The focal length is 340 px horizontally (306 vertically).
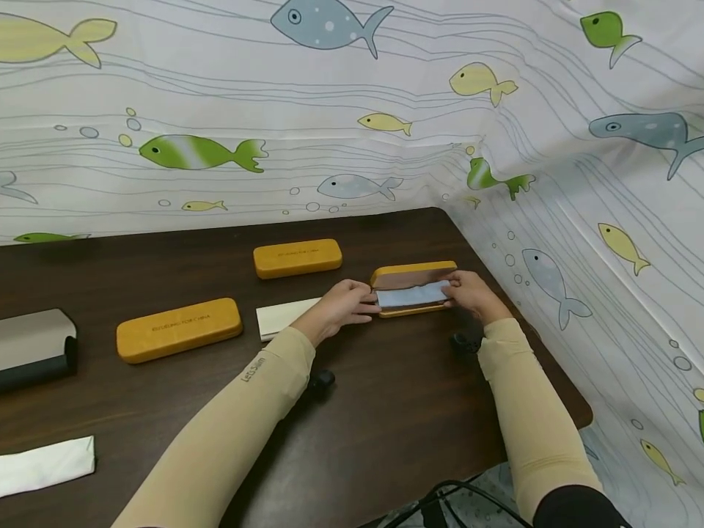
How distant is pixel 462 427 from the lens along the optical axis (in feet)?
1.643

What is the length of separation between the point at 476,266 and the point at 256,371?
52.2 cm

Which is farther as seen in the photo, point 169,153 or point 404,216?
point 404,216

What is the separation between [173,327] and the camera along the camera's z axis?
0.530 m

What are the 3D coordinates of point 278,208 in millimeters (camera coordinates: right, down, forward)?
(-141, -119, 677)

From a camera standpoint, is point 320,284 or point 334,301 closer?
point 334,301

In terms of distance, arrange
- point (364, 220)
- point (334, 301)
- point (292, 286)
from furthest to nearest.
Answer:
point (364, 220)
point (292, 286)
point (334, 301)

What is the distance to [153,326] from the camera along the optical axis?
20.79 inches

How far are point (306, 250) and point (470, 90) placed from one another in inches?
16.73

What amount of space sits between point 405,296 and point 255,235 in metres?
0.351

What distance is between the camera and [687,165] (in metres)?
0.357

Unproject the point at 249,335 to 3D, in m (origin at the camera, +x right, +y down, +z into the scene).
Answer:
(-0.165, 0.129, 0.570)

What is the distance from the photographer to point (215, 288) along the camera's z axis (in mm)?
644

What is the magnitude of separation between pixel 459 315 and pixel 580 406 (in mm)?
257

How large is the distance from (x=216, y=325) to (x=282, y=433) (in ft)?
0.654

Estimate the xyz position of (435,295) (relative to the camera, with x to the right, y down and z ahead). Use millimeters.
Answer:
(157, 65, 629)

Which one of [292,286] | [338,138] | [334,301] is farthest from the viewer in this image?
[292,286]

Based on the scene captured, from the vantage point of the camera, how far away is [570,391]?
1.836 feet

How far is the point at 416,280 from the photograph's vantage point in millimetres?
656

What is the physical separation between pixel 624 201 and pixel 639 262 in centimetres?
9.4

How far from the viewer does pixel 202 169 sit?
0.567m

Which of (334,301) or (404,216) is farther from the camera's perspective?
(404,216)

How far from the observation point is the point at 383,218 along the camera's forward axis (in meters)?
0.855
